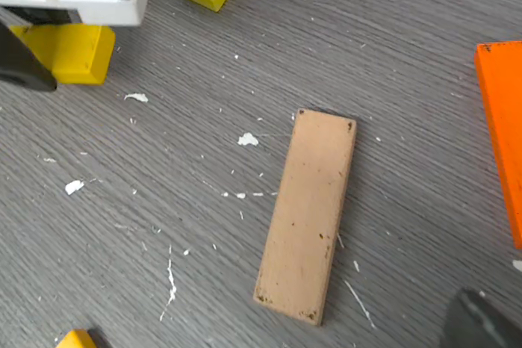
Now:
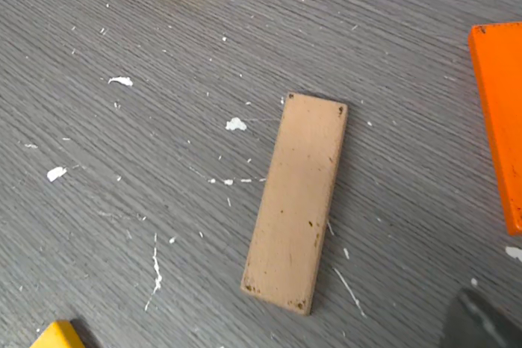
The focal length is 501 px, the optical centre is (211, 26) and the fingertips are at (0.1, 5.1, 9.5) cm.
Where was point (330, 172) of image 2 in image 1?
[340, 185]
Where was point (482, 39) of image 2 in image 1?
[487, 57]
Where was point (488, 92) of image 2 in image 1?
[494, 109]
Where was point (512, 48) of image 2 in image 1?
[517, 66]
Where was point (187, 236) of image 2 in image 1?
[200, 248]
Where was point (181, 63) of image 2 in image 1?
[194, 80]
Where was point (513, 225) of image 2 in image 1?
[519, 239]
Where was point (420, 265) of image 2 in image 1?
[429, 278]
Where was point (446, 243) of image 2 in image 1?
[454, 256]
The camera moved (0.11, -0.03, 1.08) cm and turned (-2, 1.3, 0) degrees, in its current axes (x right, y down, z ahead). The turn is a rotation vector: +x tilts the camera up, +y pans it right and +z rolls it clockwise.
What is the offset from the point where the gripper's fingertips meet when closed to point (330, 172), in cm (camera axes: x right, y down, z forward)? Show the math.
Same point in image 1: (340, 185)
Lens distortion: small
With the camera's turn undone = (340, 185) rotated by (2, -1.3, 0) degrees = (327, 165)
Disparity in y = 165 - 172 = -7 px, too small to triangulate
Depth ≈ 23.3 cm
Right of the camera ≈ 5.5 cm
Down from the camera ≈ 6.3 cm
Offset = (right, down, depth) - fingertips = (5.5, 6.3, 23.3) - (0.1, 5.1, 9.5) = (5.4, 1.2, 13.8) cm
Would closing now pinch that exact spot? no
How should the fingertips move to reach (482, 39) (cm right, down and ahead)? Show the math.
Same point in image 1: (487, 57)
Lens distortion: small, but non-square pixels can throw off triangulation
Depth ≈ 23.9 cm
Right of the camera = (x - centre x) · depth / focal length = (482 - 211) · 23.9 / 501 = 12.9 cm
Down from the camera = (y - centre y) · depth / focal length = (39 - 26) · 23.9 / 501 = 0.6 cm
Offset = (right, down, depth) - fingertips = (12.9, 0.6, 23.9) - (0.1, 5.1, 9.5) = (12.8, -4.5, 14.4) cm
Would closing now pinch that exact spot? no
